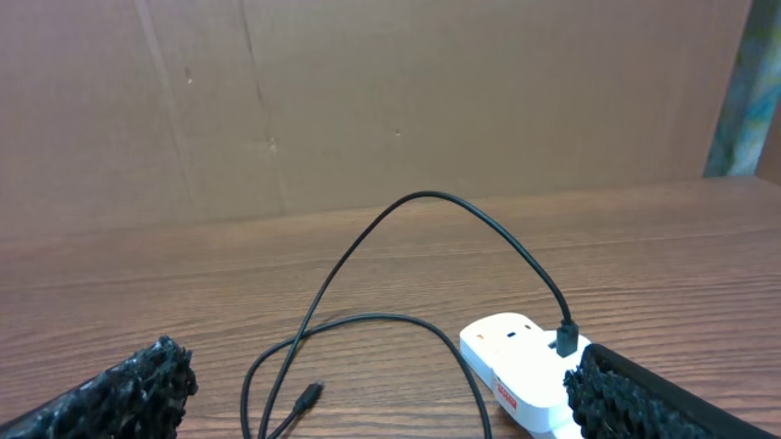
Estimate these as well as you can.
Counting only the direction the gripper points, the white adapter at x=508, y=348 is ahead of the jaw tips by 5.9 in.
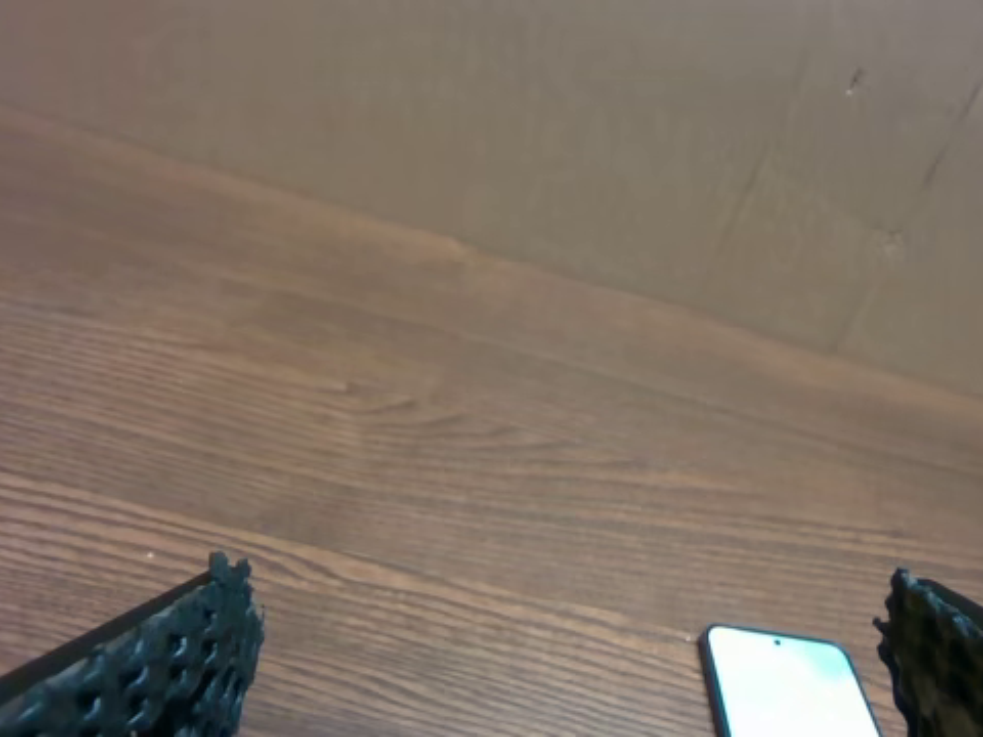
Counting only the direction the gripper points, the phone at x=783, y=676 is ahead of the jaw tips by 5.4 in.
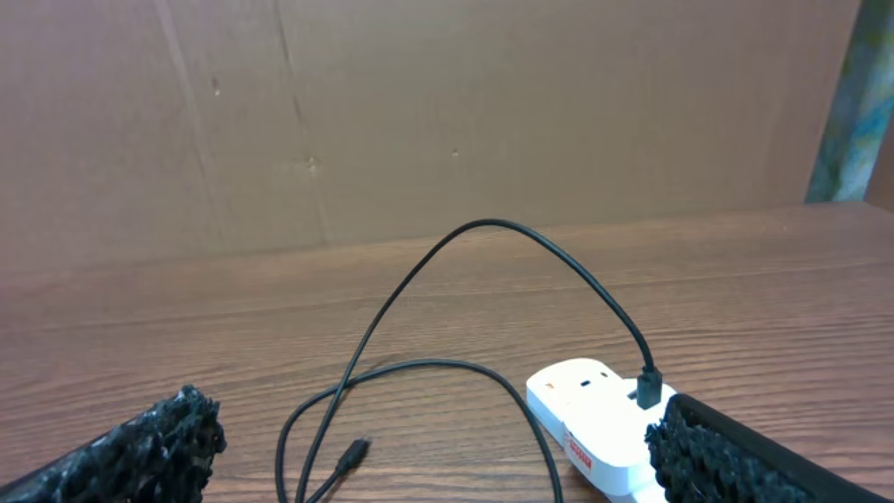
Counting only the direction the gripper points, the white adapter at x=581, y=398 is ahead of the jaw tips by 5.9 in.
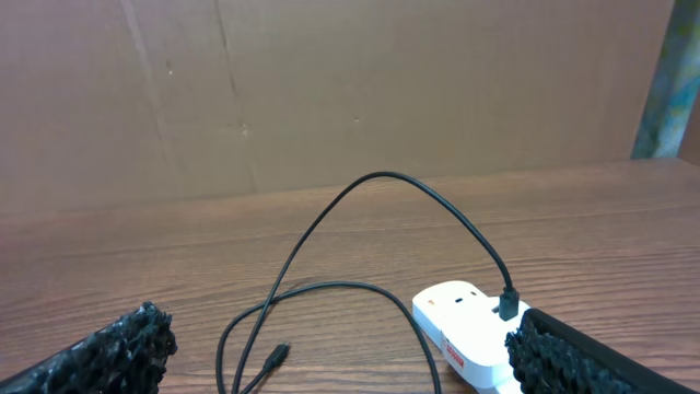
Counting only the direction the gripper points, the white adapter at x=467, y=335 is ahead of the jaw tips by 4.5 in.
